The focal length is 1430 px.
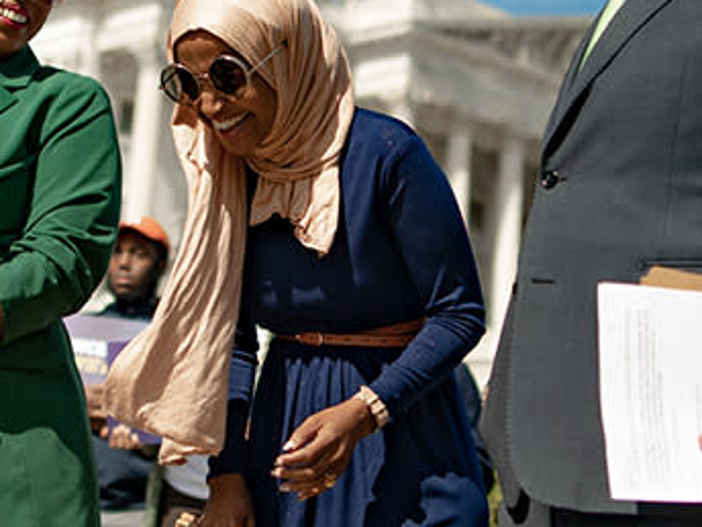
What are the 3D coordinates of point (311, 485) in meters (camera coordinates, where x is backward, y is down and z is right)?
(-3.14, 0.48, -0.09)

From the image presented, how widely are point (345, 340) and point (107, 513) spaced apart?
12.2 feet

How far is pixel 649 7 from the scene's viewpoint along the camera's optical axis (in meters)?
2.40

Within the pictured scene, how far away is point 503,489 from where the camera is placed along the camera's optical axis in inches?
102

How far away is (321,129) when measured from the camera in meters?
3.41

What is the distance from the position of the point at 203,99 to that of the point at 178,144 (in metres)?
0.36

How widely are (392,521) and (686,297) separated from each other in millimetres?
1335

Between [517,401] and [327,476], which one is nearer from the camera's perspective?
[517,401]

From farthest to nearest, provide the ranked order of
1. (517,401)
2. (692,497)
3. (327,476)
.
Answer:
(327,476), (517,401), (692,497)

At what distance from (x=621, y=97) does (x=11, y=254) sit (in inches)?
65.6

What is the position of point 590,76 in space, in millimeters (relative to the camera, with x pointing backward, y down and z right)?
(-2446, -322, 414)

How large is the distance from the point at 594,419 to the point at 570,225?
0.34 metres

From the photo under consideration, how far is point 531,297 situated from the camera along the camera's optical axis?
2483mm

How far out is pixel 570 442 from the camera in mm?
2334

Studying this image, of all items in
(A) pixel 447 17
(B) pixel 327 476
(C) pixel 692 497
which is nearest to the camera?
(C) pixel 692 497

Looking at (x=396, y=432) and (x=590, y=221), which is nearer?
(x=590, y=221)

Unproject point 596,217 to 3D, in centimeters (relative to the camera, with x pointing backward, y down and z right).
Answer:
(-238, -8, 41)

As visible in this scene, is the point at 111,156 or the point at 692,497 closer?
the point at 692,497

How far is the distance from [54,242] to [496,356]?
3.86ft

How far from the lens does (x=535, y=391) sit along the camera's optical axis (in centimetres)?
242

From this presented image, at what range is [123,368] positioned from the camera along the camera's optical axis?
3.38 meters

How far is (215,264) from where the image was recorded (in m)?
3.41

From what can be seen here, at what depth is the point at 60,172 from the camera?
3.45 metres
